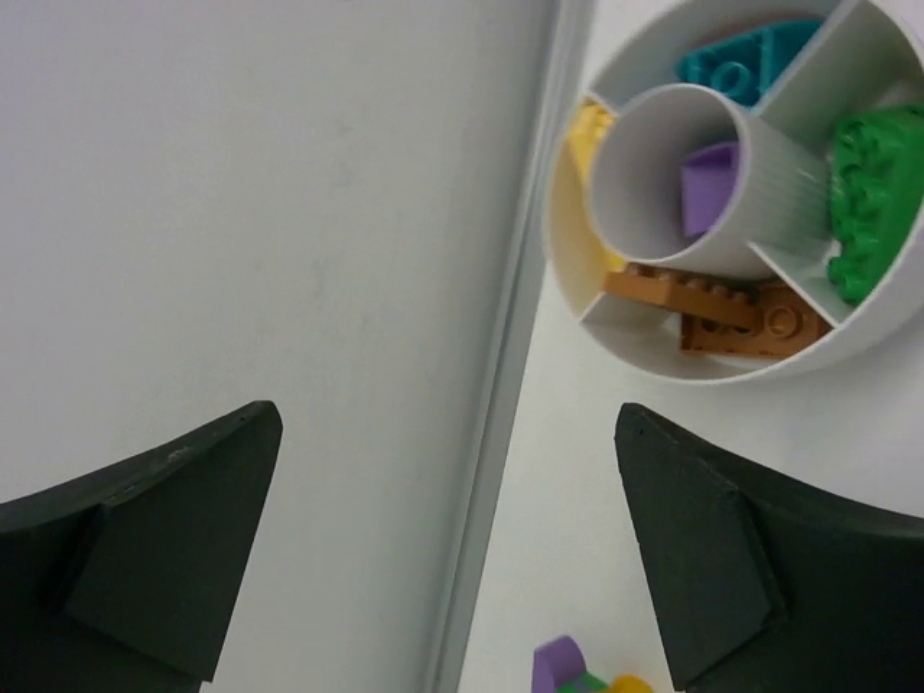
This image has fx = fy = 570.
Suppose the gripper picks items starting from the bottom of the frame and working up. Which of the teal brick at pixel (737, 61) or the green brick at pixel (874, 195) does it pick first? the green brick
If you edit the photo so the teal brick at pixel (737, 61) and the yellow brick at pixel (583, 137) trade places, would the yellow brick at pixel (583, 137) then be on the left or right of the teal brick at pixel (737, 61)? right
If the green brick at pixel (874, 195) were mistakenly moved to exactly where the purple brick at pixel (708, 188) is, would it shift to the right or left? left
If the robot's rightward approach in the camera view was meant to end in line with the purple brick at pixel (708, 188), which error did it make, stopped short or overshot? stopped short
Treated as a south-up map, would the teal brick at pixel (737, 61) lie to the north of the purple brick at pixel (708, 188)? no
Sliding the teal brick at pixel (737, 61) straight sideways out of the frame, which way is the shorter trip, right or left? right
